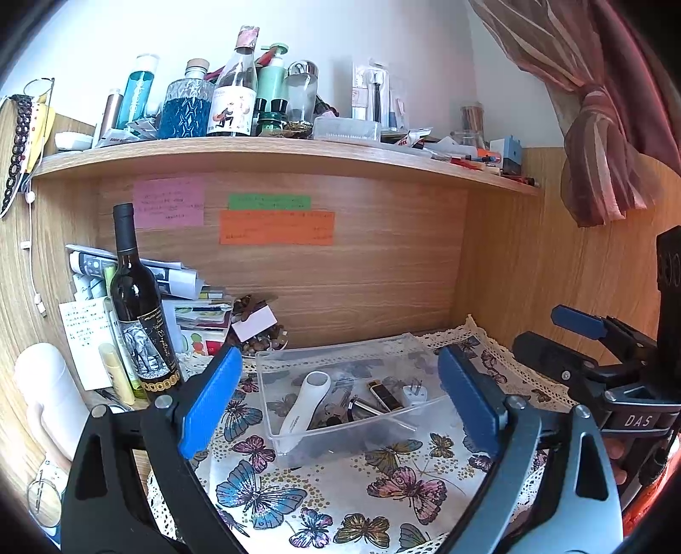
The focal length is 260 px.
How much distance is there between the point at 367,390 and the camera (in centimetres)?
38.6

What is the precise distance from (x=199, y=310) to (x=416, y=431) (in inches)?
13.63

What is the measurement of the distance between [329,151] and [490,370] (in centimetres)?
47.3

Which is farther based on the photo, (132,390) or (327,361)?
(327,361)

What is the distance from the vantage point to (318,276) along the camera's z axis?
49.6 cm

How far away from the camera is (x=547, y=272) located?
13.72 inches

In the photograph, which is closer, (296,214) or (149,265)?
(149,265)

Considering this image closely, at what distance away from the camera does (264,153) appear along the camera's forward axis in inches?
8.64

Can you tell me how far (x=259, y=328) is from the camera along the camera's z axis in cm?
40.9

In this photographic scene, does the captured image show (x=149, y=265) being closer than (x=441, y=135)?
Yes

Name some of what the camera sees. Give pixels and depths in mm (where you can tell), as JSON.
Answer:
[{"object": "clear plastic bin", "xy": [298, 439]}, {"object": "dark wine bottle", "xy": [138, 307], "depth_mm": 235}, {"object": "butterfly cloth", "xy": [324, 503]}, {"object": "white plug adapter", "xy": [414, 394], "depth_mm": 337}, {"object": "dark lighter", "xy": [385, 396], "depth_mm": 359}, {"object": "cluttered shelf", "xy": [273, 154], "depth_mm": 226}]

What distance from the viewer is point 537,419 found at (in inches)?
2.08

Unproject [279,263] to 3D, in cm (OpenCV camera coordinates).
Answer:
(-11.1, -2.2, 46.7)

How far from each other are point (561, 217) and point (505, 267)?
6.35 inches

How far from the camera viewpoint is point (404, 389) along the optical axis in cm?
34.9

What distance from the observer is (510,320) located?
1.416ft

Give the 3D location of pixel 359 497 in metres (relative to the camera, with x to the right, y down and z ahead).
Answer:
(0.019, 0.237, 0.204)

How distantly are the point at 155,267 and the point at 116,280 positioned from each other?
67 millimetres
